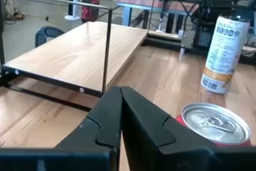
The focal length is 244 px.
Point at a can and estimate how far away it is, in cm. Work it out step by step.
Position in the image: (224, 53)
Edge pixels: (214, 93), (234, 16)
Apparent size = √((234 − 214)² + (93 − 16)²) = 80 px
Actual size ≈ 16.1 cm
Depth = focal length × actual size / apparent size = 244 × 16.1 / 80 = 49.1 cm
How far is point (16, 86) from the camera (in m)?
0.472
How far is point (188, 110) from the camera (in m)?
0.214
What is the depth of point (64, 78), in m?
0.420
